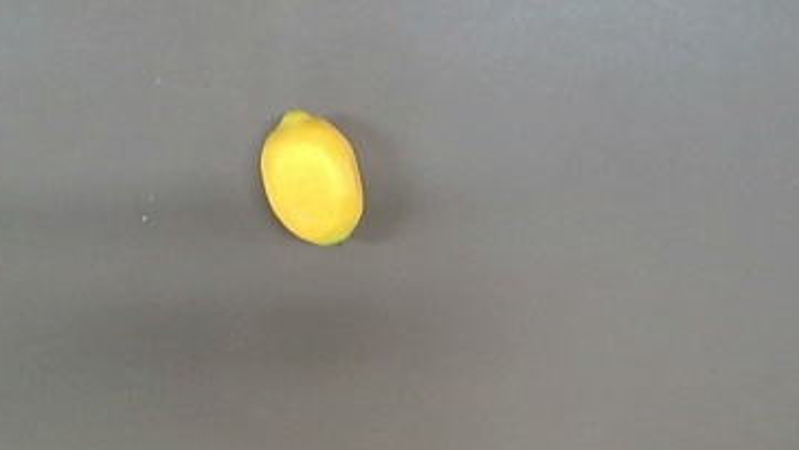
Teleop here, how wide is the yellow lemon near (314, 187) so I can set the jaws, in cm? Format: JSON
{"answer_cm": 6.1}
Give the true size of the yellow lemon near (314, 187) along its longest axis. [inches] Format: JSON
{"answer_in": 3.5}
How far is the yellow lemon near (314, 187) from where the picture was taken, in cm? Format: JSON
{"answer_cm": 54.2}
